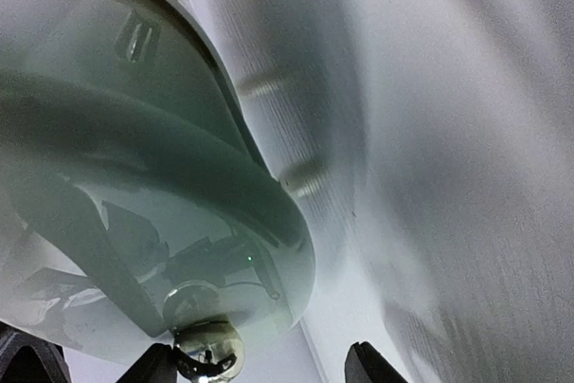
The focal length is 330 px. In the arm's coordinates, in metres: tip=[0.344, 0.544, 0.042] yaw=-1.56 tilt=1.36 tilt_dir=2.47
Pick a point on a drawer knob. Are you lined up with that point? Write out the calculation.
Drawer knob: pixel (209, 351)
Where the gripper would land if it went straight down: (386, 310)
Error right in the picture: about -0.010 m
Error up in the picture: about 0.007 m (measured parallel to the ground, though from here the point appears below the landing spot)
Picture right, in the arm's axes = (cos(yaw), sin(yaw)) = (cos(-1.56), sin(-1.56)) = (0.011, -1.000)
Picture up, in the arm's axes = (-sin(yaw), cos(yaw)) = (1.000, 0.011)
Move = error right * picture right + error up * picture up = -0.010 * (0.011, -1.000) + 0.007 * (1.000, 0.011) = (0.007, 0.010) m
Target = tip + move = (0.344, 0.544) + (0.007, 0.010) = (0.351, 0.554) m
Distance to move = sqrt(0.007^2 + 0.010^2) = 0.012 m
Lined up (within 0.02 m)? 0.012 < 0.02, so yes
